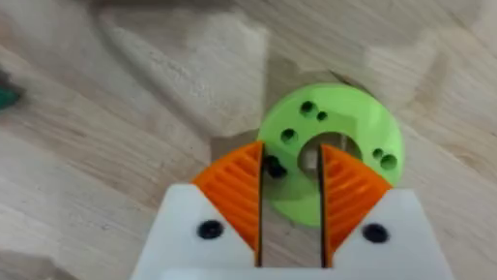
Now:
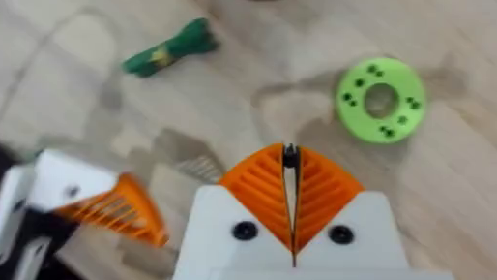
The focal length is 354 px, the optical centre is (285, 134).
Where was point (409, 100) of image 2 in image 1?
[377, 153]
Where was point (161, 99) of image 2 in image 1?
out of view
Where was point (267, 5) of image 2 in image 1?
[94, 6]
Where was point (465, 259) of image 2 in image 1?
out of view
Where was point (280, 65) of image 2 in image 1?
[147, 114]
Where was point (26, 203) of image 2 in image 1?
out of view
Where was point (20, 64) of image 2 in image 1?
out of view
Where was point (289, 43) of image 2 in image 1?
[154, 73]
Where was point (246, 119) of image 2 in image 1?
[109, 209]
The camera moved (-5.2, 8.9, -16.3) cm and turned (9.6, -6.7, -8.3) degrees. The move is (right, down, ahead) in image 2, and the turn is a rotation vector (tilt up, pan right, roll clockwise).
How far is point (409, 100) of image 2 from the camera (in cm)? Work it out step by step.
In image 1: (377, 153)
Lens distortion: small
With the camera's turn undone = (377, 153) rotated by (-9.6, 6.7, 8.3) degrees = (417, 233)
Shift in y = 233 - 100 = 133 px
Pixels from centre = 233 - 134 = 99 px
Depth = (focal length · move down - pixels from centre · move ahead) / shift = (354 · 8.9 - 99 · (-16.3)) / 133 = (3150.6 - (-1613.7)) / 133 = 4764.3 / 133 = 35.8 cm
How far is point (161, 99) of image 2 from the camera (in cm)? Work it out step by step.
In image 1: out of view, so can't triangulate
Estimated depth ≈ 40.0 cm
